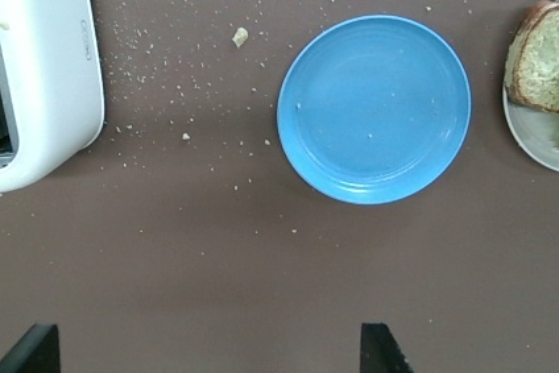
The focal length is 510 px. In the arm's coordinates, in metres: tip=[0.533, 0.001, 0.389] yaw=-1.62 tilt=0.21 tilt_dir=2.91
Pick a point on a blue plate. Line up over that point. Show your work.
Blue plate: pixel (376, 95)
Where the gripper would land: (247, 92)
Error right in the image: about 0.135 m
Error up in the image: about -0.004 m
Image right, in the arm's axes = (cos(yaw), sin(yaw)) = (cos(-1.62), sin(-1.62)) = (-0.049, -0.999)
Image up, in the arm's axes = (-sin(yaw), cos(yaw)) = (0.999, -0.049)
Move = error right * image right + error up * image up = 0.135 * (-0.049, -0.999) + (-0.004) * (0.999, -0.049) = (-0.011, -0.135) m
Target = tip + move = (0.533, 0.001) + (-0.011, -0.135) = (0.522, -0.134) m
Length of the move = sqrt((-0.011)^2 + (-0.135)^2) = 0.135 m
Lined up to begin with (within 0.02 m)? 0.135 >= 0.02, so no
